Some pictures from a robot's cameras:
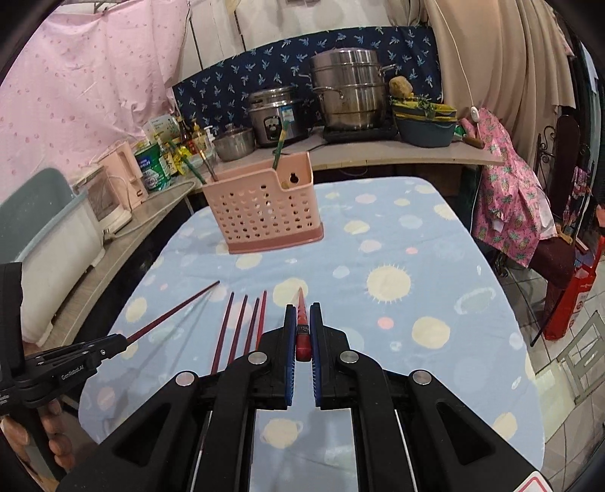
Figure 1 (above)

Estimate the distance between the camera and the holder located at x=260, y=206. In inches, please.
It's roughly 14.6 inches from the lens.
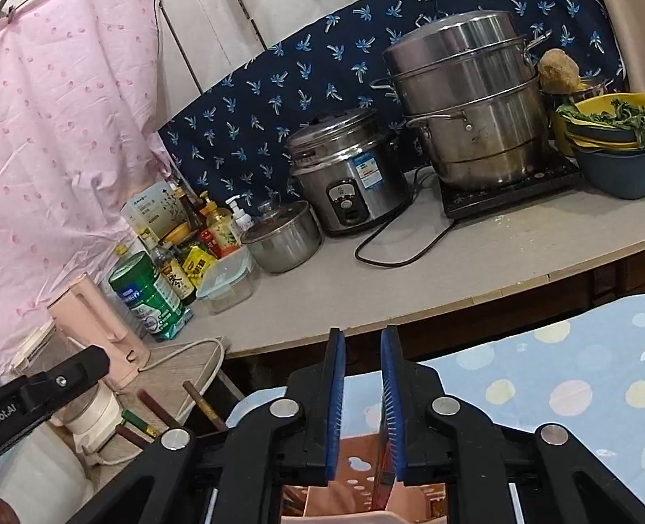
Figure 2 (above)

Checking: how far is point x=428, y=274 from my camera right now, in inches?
Looks like 21.9 inches.
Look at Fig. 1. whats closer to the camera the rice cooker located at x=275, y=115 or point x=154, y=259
It looks like point x=154, y=259 is nearer.
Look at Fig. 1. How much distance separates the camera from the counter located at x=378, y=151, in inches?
Roughly 26.3 inches from the viewpoint.
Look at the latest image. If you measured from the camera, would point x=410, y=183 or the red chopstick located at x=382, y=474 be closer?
Should be the red chopstick located at x=382, y=474.
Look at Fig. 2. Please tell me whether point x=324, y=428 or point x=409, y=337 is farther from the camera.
That would be point x=409, y=337.
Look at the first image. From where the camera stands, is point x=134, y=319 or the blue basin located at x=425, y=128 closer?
Point x=134, y=319 is closer.
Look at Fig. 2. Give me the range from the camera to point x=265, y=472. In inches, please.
The camera is 2.3 inches from point x=265, y=472.
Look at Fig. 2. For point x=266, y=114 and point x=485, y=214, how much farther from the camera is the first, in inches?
Roughly 14.6 inches farther from the camera.
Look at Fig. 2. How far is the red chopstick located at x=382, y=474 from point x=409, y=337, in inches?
Roughly 14.2 inches.
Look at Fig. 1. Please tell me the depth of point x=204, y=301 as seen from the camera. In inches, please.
Close to 13.9 inches.
